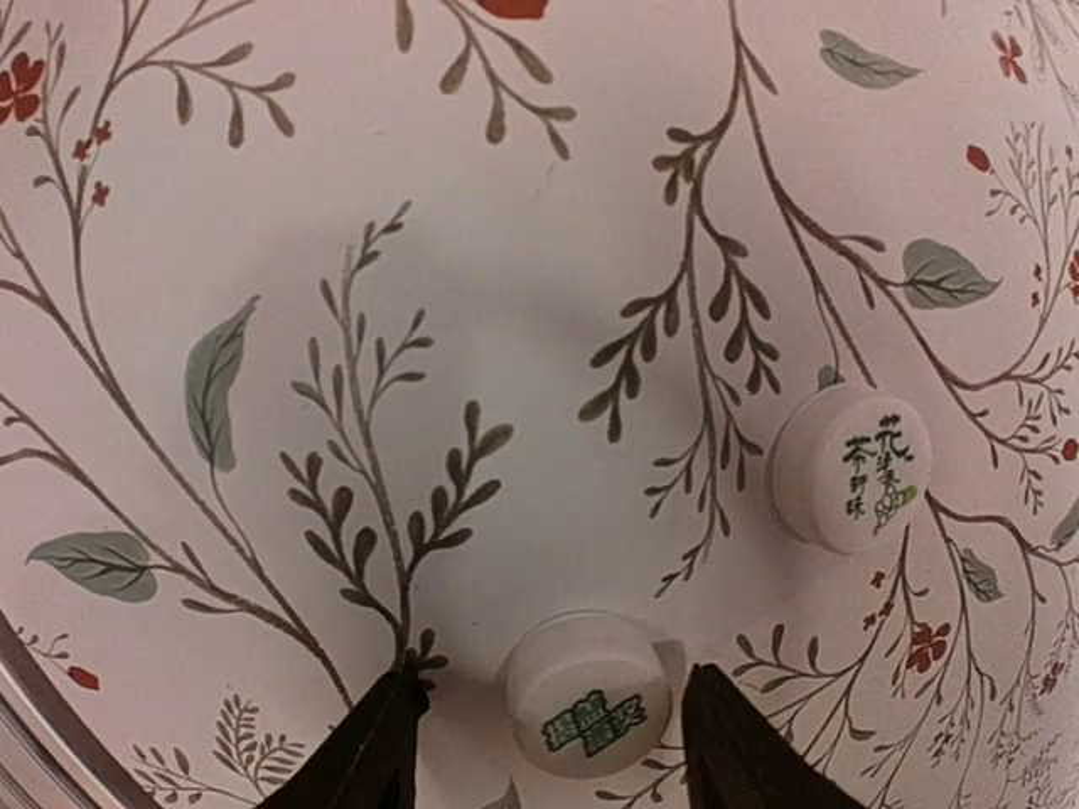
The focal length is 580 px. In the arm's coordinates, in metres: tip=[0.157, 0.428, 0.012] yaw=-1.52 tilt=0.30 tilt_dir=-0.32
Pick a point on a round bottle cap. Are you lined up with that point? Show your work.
Round bottle cap: pixel (585, 681)
Spot straight below the gripper: (549, 694)
Gap right in the picture ~ 0.004 m
Gap up in the picture ~ 0.008 m
Picture right, in the arm's axes = (cos(yaw), sin(yaw)) = (cos(-1.52), sin(-1.52)) = (0.051, -0.999)
Picture up, in the arm's axes = (-sin(yaw), cos(yaw)) = (0.999, 0.051)
Move = gap right * picture right + gap up * picture up = 0.004 * (0.051, -0.999) + 0.008 * (0.999, 0.051) = (0.008, -0.004) m
Target = tip + move = (0.157, 0.428) + (0.008, -0.004) = (0.165, 0.424) m
Distance to move = sqrt(0.008**2 + (-0.004)**2) = 0.009 m
Lined up (within 0.02 m)? 0.009 < 0.02, so yes
